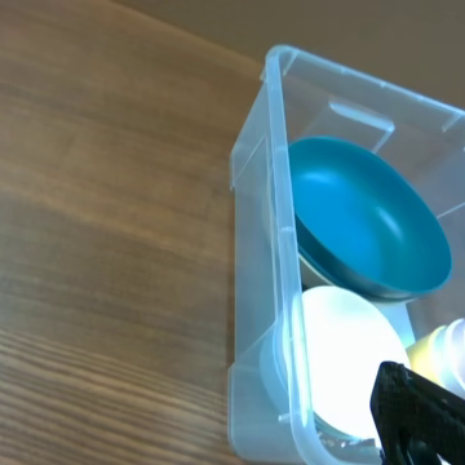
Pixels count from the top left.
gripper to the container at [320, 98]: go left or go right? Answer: right
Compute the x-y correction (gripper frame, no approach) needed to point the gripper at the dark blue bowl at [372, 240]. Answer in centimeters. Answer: 22.5 cm to the right; 14.4 cm down
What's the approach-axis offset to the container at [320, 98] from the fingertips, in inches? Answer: 16.1 in
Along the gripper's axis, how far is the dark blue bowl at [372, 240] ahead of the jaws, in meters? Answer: 0.352 m
